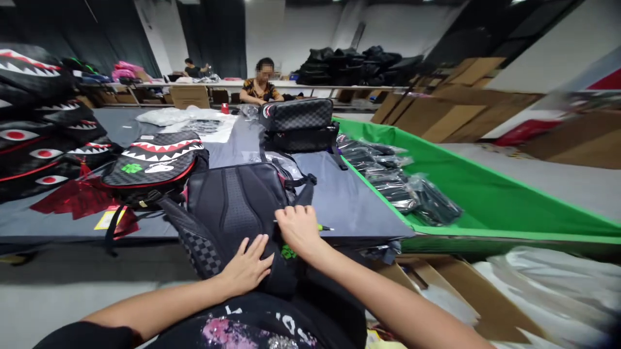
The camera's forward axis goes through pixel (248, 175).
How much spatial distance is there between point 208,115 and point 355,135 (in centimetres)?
178.5

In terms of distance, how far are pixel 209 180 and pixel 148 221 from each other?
0.954ft

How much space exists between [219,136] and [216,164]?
1.382 feet

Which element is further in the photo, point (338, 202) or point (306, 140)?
point (306, 140)

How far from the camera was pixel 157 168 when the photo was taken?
58.4cm

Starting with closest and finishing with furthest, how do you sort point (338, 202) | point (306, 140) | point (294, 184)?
1. point (294, 184)
2. point (338, 202)
3. point (306, 140)

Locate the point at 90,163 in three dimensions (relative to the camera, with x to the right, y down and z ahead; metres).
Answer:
(-0.762, -0.077, 0.737)

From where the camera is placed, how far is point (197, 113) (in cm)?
144.3

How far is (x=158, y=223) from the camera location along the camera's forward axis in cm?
51.0

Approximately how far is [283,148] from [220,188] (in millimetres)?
519

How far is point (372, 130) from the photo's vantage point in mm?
1895

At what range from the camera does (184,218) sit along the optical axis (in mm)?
426

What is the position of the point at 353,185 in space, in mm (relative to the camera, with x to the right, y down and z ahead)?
(448, 56, 655)

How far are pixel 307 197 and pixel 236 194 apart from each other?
0.204 metres

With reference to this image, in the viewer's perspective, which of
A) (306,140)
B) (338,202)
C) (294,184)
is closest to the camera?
(294,184)

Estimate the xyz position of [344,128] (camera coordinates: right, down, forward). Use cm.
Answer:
(124.7, -81.2, 199.6)

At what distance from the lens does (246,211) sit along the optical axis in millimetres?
439

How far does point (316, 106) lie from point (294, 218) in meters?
0.668

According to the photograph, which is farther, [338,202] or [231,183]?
[338,202]

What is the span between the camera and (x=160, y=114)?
4.240 feet

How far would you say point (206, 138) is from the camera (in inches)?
41.53

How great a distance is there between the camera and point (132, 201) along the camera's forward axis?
20.22 inches
